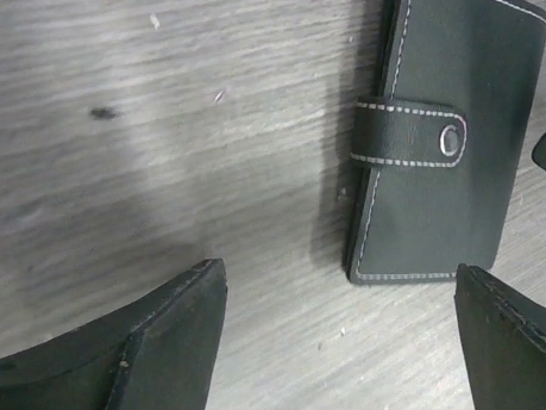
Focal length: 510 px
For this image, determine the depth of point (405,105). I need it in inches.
About 6.2 inches
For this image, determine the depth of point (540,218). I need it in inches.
About 9.3 inches
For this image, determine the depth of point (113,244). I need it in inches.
About 5.6 inches
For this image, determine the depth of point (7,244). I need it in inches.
About 5.2 inches
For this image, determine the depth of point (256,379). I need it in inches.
About 6.9 inches
